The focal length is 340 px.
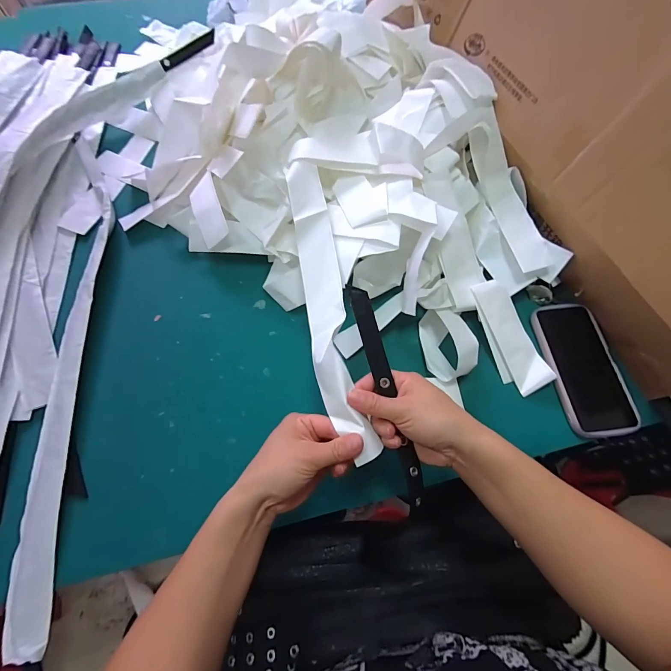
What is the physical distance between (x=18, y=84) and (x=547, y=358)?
97.5cm

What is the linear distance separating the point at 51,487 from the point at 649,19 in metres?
0.776

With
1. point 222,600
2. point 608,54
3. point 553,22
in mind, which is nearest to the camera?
point 222,600

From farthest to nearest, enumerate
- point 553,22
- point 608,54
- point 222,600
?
point 553,22 > point 608,54 > point 222,600

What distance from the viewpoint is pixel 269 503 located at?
29.9 cm

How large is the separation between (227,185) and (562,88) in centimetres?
44.7

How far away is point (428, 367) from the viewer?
1.409 feet

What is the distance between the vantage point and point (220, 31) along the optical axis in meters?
0.592

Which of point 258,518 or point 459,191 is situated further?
point 459,191

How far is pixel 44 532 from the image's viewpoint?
354 millimetres

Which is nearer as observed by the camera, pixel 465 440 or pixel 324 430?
pixel 465 440

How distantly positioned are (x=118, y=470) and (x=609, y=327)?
2.035 feet

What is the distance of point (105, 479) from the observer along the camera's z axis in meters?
0.379

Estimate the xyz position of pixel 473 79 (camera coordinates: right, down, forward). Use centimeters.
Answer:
(19.3, -35.8, 48.0)

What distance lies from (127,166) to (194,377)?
42.7 centimetres

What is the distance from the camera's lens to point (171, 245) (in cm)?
52.1

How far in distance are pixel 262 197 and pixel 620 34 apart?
0.439 m

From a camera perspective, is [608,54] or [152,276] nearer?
[608,54]

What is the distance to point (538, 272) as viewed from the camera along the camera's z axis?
465 millimetres

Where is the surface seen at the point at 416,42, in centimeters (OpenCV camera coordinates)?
(12.6, -45.4, 53.2)

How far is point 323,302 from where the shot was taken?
0.396 metres

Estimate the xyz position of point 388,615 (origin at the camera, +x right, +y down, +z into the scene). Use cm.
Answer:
(6.0, 31.8, 38.9)

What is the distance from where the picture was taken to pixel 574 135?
408mm
